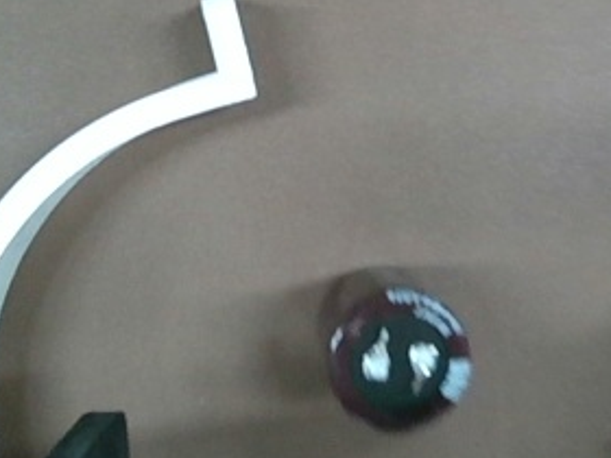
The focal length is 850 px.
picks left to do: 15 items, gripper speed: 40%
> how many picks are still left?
there are 15 items left to pick.
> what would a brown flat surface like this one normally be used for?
setting things down on
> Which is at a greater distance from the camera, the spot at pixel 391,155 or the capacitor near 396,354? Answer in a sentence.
Checking the spot at pixel 391,155 against the capacitor near 396,354, the farther from the camera turns out to be the spot at pixel 391,155.
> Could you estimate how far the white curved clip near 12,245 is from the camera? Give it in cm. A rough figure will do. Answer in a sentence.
The white curved clip near 12,245 is at a depth of 20cm.
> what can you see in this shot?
there's a white curved piece, a dark round thing with two shiny metal tabs on top, and a bit of something dark at the bottom left edge, all on a brown surface.
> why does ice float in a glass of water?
ice is less dense than liquid water because water expands when it freezes.
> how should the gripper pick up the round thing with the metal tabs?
grip it gently around its sides and keep off the metal tabs on top.
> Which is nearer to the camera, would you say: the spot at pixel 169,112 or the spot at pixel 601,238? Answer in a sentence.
Of the spot at pixel 169,112 and the spot at pixel 601,238, the one in front from the camera's view is the spot at pixel 169,112.
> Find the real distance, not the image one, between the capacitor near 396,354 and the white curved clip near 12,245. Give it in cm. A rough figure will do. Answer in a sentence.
The actual distance between the capacitor near 396,354 and the white curved clip near 12,245 is close to 9cm.
